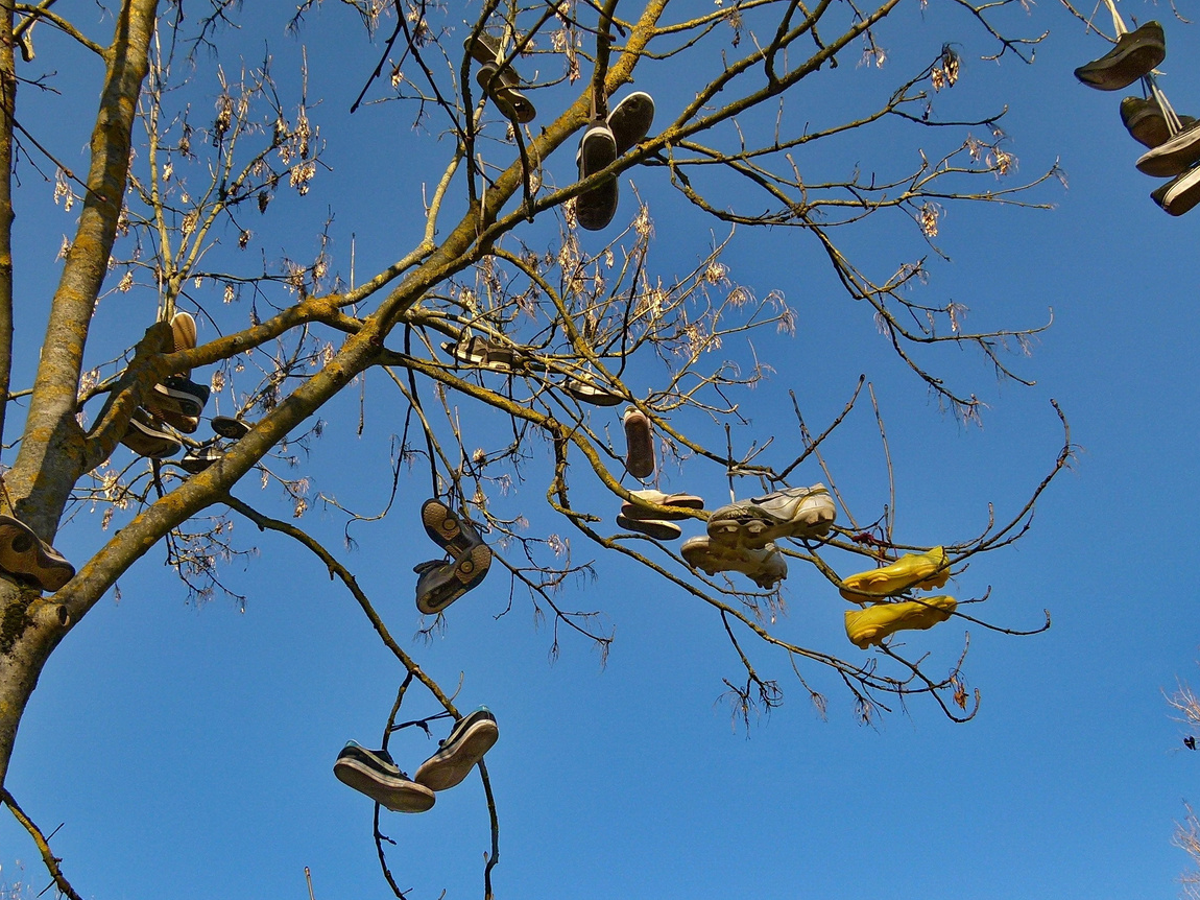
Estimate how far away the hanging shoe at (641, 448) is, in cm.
362.7
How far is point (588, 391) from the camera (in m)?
3.62
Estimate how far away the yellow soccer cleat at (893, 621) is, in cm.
299.2
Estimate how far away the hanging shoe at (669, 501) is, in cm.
335.7
